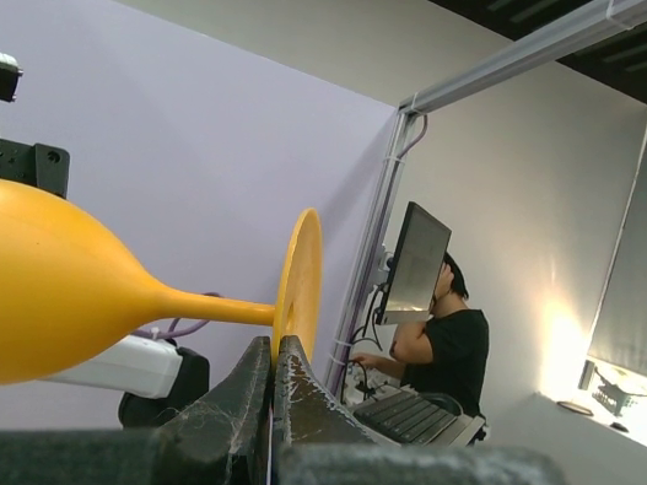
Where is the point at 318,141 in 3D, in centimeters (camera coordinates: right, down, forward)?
(-1.0, -18.4, 88.9)

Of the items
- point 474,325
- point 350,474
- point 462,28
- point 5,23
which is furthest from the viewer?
point 462,28

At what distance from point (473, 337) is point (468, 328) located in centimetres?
3.5

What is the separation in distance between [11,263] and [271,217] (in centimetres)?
73.8

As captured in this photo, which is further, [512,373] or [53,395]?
[512,373]

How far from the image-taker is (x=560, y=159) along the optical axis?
265.1cm

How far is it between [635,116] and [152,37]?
9.387 ft

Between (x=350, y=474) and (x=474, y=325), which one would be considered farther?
(x=474, y=325)

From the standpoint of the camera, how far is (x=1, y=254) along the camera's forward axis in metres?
0.138

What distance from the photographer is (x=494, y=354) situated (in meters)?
2.611

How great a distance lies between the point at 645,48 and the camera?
7.573 feet

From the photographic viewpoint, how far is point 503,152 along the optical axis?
2.549m

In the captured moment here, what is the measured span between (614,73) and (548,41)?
252.5cm

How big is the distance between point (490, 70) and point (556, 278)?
7.734ft

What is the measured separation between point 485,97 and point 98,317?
2.627 meters

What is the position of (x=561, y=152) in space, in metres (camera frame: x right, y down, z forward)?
(1.288, -0.482, 2.648)

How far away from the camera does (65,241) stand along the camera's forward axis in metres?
0.149

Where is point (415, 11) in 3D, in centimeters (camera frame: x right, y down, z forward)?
(44.7, -112.2, 238.4)

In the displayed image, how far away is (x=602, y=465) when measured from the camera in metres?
2.437

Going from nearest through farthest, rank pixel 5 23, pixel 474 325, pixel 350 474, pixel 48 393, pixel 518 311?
pixel 350 474 < pixel 5 23 < pixel 48 393 < pixel 474 325 < pixel 518 311

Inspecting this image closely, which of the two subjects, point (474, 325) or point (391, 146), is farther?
point (474, 325)

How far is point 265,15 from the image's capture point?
217.0 centimetres

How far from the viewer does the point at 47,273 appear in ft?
0.465
